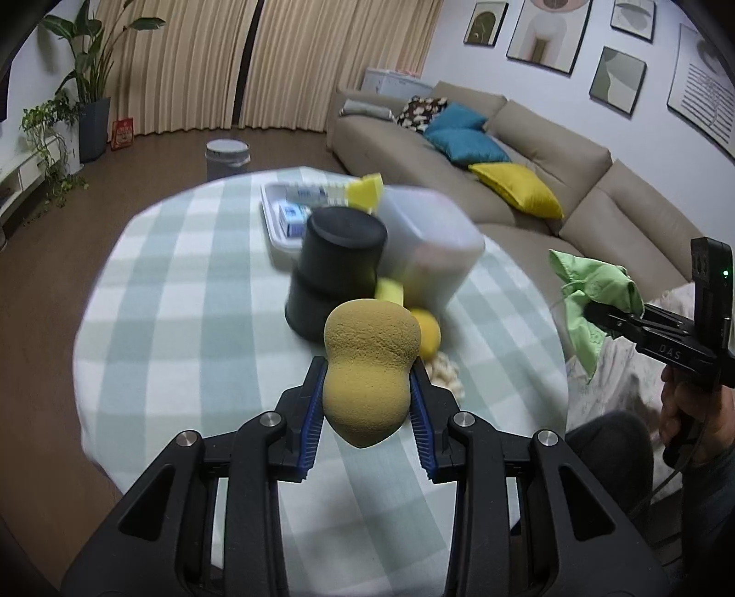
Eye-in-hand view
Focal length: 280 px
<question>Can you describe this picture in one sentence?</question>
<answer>A black gripper holds a tan, gourd-shaped sponge over a table with a checked cloth, in a living room with a long sofa, while a hand at the right holds another gripper with a green cloth.</answer>
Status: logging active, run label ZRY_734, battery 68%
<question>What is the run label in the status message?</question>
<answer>ZRY_734</answer>
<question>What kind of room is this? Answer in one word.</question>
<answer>Lounge</answer>
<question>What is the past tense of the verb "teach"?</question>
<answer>Taught</answer>
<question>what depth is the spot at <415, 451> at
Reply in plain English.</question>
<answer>Seen from the camera, the spot at <415, 451> lies at a depth of 21.0 centimeters.</answer>
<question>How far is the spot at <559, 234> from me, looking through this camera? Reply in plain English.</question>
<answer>By my estimate, the spot at <559, 234> is 109.3 centimeters from the camera.</answer>
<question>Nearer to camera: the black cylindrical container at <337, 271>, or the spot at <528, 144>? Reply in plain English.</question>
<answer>For the black cylindrical container at <337, 271> versus the spot at <528, 144>, closer to the camera is the black cylindrical container at <337, 271>.</answer>
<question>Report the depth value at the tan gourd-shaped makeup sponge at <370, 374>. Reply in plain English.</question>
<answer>The scene depth at the tan gourd-shaped makeup sponge at <370, 374> is 9.5 centimeters.</answer>
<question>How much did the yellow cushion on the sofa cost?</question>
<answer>I can't tell its price from a photo.</answer>
